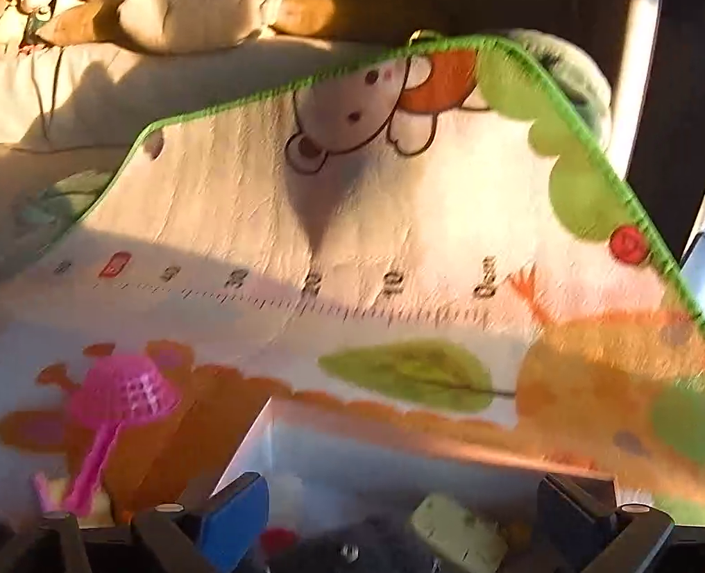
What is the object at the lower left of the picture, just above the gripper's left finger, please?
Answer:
It is a pink plastic toy with a long handle and a rounded, lattice-patterned head.
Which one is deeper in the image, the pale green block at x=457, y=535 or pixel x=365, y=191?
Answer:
Pixel x=365, y=191
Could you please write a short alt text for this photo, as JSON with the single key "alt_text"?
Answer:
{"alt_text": "A robot gripper's view of an open box holding a few items, in front of a sunlit, colourful mat printed with cartoon animals and a ruler scale."}
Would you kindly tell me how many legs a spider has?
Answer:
A spider has eight legs.
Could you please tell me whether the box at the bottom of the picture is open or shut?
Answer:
The box is open, and some of the things inside it can be seen.
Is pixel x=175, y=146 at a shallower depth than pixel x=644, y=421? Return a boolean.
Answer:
False
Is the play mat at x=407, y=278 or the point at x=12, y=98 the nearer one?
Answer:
The play mat
